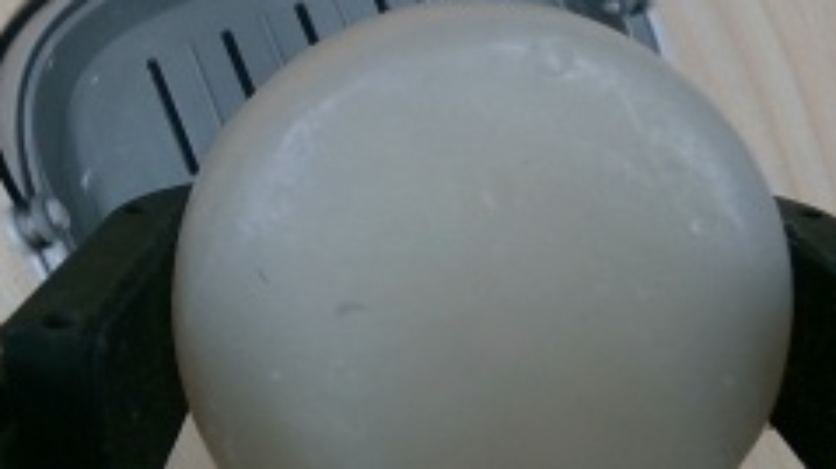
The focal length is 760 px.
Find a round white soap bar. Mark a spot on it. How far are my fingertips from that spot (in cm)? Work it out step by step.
Where the fingertips would meet: pixel (457, 232), depth ≈ 11.2 cm
Round white soap bar: pixel (484, 302), depth ≈ 6.6 cm
Forward = object depth − fingertip depth = 6.6 − 11.2 = -4.6 cm
Right of the fingertips ≈ -0.1 cm
Down from the fingertips ≈ 0.3 cm
Distance = √(forward² + right² + down²) = √((-4.6)² + (-0.1)² + 0.3²) = 4.6 cm
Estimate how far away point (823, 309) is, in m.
0.078
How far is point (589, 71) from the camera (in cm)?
6.6
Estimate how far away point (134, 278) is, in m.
0.073
